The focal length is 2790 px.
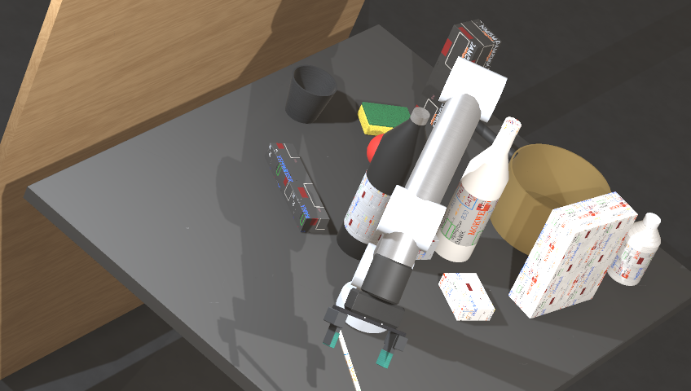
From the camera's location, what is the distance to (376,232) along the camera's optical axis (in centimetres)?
487.1

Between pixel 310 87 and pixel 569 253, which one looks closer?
pixel 569 253

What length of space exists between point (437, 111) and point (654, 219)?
1.587 feet

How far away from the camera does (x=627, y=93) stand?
684.2 cm

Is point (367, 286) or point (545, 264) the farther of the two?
point (545, 264)

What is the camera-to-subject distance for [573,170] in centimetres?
519.9

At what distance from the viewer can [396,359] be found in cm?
474.1

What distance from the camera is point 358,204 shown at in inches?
191.42

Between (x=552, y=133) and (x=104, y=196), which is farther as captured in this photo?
(x=552, y=133)

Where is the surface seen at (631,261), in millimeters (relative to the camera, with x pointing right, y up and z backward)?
(521, -120, -5093)

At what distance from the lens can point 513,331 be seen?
4911mm

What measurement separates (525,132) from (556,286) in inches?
65.59

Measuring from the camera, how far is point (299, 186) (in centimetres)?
495.5

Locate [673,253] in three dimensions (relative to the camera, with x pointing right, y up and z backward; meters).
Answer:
(0.752, -0.134, -6.400)

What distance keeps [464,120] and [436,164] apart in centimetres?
8.8

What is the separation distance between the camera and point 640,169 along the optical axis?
21.700 feet

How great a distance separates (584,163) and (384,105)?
15.41 inches

